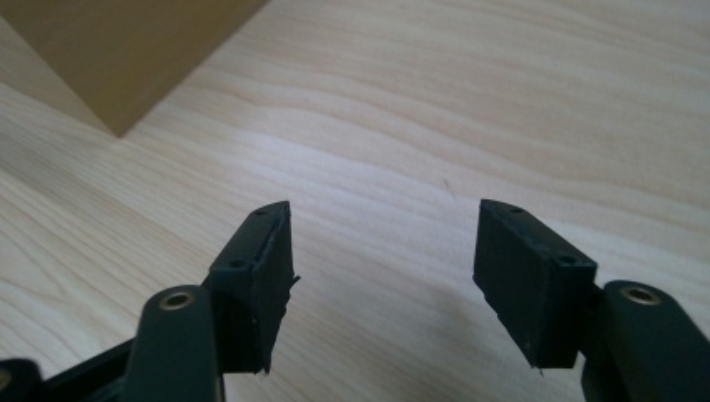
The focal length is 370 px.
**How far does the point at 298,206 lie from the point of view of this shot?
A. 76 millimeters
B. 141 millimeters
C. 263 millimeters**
B

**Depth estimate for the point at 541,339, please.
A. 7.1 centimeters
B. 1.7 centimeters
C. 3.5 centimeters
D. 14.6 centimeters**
A

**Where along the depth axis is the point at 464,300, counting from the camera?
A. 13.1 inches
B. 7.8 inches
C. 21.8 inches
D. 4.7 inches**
D

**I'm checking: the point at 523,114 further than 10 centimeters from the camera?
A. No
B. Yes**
B

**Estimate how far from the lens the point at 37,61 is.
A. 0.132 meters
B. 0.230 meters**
A

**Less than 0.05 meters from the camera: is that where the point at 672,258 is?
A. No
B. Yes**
A

